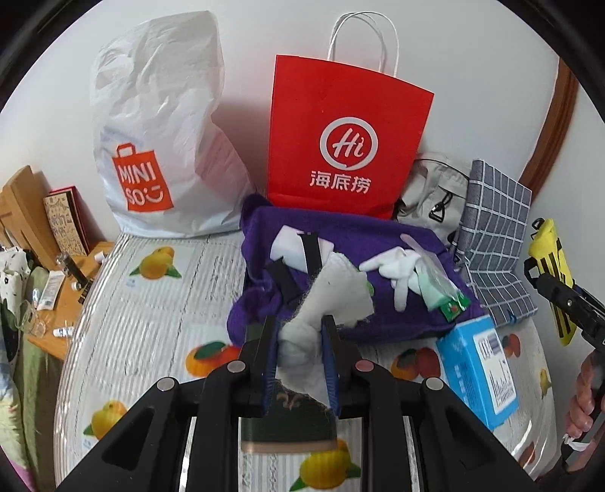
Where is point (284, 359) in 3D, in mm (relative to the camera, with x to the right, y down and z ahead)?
(-7, 49, 110)

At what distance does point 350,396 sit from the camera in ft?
0.217

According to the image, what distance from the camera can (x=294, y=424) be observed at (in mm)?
153

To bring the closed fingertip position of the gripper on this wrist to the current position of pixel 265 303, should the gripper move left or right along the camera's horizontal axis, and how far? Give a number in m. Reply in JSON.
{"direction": "left", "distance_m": 0.039}

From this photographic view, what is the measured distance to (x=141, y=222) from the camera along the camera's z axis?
29.8cm

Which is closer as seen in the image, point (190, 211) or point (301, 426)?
point (301, 426)

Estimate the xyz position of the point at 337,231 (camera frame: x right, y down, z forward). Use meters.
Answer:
(0.065, -0.053, 0.381)

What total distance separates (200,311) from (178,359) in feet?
0.226

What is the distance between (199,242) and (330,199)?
0.721 feet

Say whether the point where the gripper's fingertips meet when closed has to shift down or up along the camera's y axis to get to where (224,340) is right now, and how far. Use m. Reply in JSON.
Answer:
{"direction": "down", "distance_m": 0.056}

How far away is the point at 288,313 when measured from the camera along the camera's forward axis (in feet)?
0.918

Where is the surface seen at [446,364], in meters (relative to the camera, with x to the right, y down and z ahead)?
(0.203, 0.139, 0.252)

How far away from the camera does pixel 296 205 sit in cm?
37.9

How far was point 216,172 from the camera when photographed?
269 millimetres

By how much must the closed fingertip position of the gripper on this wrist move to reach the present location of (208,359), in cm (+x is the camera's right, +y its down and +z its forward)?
(-10.2, 7.4, 10.3)

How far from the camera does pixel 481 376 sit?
19.1 centimetres

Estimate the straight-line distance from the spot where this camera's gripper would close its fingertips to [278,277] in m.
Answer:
0.174

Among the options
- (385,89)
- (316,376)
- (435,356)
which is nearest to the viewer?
(316,376)

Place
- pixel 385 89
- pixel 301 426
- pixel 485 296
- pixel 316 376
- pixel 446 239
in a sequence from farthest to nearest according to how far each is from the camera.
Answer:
pixel 446 239
pixel 485 296
pixel 385 89
pixel 301 426
pixel 316 376

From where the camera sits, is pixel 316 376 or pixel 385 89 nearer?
pixel 316 376

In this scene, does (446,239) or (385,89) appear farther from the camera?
(446,239)

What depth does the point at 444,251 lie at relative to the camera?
36.0 cm

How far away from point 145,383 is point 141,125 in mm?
287

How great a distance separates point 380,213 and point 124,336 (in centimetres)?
44.2

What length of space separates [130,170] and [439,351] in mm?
475

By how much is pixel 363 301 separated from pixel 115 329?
30.1 cm

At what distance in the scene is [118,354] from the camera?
0.683ft
